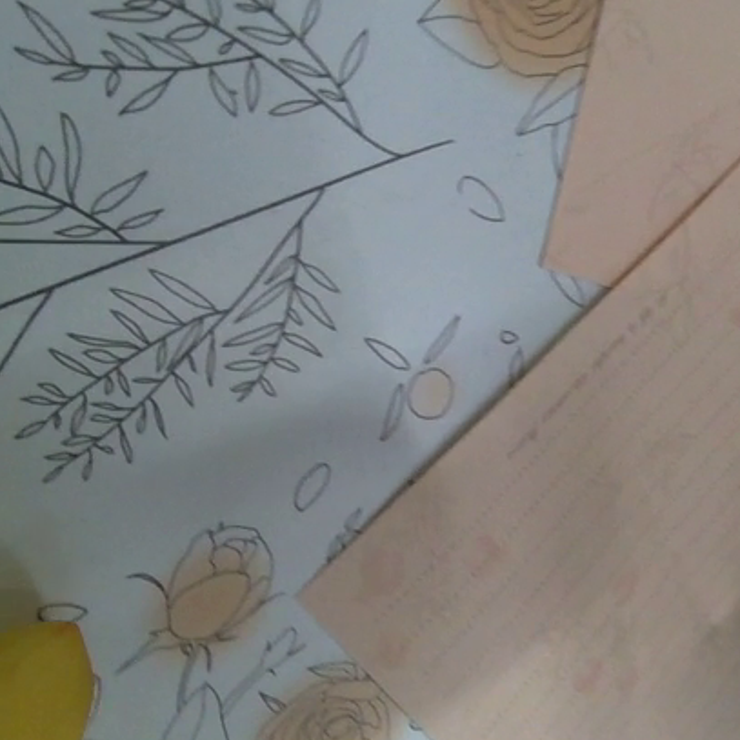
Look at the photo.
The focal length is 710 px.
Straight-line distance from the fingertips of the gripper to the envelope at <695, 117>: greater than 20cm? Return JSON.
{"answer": false}
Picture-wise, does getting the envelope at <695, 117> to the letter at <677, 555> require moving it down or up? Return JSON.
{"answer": "down"}
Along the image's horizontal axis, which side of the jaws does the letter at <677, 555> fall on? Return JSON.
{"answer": "right"}
